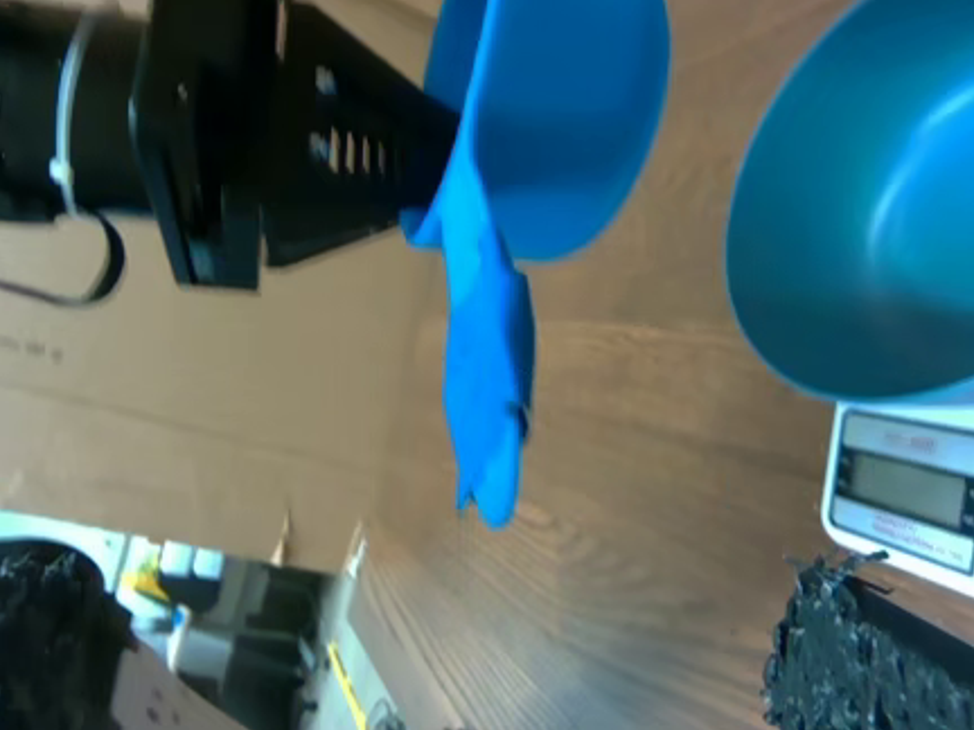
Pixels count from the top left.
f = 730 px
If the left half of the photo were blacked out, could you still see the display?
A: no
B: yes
B

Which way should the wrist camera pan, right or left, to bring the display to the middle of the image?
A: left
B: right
B

